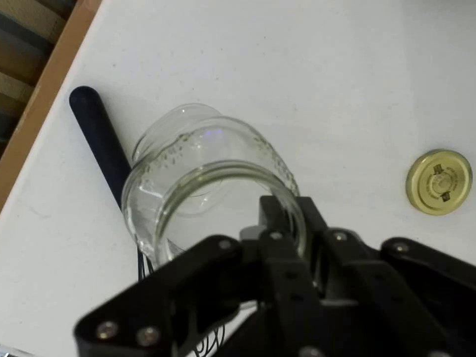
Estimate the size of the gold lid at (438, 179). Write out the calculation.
True size ~ 6.5 cm
Edges: (435, 215), (441, 149)
Apparent size = sqrt((441 - 435)**2 + (215 - 149)**2) = 66 px
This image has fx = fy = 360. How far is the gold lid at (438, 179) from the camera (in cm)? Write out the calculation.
Depth = focal length * true size / apparent size = 360 * 6.5 / 66 = 35.5 cm
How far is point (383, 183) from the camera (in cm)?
35.5
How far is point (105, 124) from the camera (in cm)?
28.9
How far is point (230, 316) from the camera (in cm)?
12.2
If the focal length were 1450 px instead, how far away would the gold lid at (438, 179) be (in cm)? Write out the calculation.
Depth = focal length * true size / apparent size = 1450 * 6.5 / 66 = 142.8 cm
